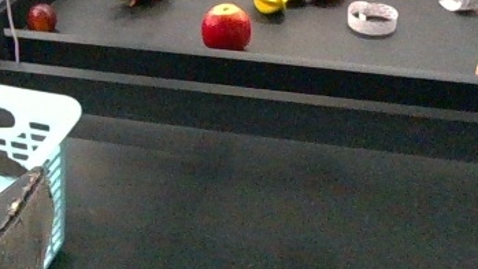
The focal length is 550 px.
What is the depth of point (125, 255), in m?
0.624
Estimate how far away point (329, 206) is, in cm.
68.0
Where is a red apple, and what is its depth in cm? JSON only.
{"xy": [226, 29], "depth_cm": 100.9}
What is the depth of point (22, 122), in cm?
59.0
